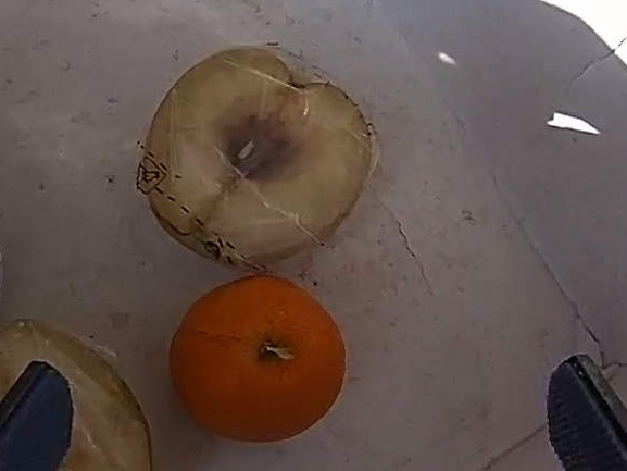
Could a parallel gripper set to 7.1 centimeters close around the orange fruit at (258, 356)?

Yes.

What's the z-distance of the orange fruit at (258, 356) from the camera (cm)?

15.8

